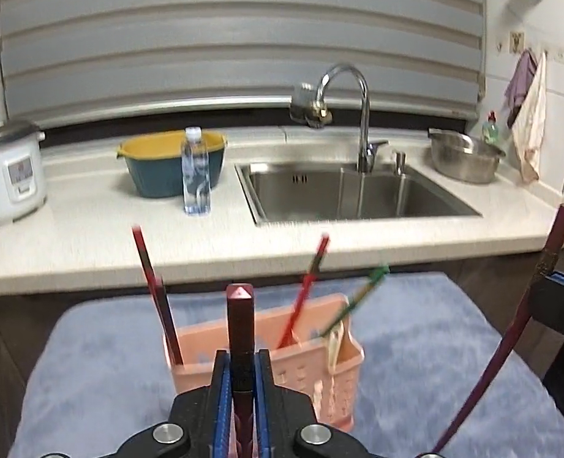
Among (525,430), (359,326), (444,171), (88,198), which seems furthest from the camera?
(444,171)

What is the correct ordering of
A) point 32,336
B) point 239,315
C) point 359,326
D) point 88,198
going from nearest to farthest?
point 239,315 → point 359,326 → point 32,336 → point 88,198

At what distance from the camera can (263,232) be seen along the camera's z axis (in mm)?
724

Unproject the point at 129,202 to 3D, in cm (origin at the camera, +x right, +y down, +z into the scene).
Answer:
(-36.1, -6.7, 84.7)

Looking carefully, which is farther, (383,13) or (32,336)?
(383,13)

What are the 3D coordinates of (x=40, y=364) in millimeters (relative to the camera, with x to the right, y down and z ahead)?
(-360, 200, 454)

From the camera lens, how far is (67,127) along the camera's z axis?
1.057 metres

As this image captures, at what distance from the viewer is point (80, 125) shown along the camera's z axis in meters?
1.065

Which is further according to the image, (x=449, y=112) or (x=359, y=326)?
(x=449, y=112)

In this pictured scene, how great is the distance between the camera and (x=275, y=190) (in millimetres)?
1132

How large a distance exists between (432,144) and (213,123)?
725 millimetres

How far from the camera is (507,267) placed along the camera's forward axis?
2.724 ft

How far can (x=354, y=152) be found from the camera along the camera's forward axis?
4.018 feet

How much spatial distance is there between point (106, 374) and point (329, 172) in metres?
0.892

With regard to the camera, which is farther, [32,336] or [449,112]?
[449,112]

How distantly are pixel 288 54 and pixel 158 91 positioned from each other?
1.374 ft

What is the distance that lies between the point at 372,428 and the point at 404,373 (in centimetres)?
10.1

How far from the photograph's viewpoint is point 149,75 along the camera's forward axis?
1029mm

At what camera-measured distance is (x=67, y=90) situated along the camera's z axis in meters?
0.978

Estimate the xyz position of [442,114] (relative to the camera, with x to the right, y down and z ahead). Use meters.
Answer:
(0.611, -0.439, 1.292)

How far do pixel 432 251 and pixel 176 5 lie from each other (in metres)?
0.965

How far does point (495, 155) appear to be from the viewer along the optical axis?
1044mm

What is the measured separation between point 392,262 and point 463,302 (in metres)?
0.162
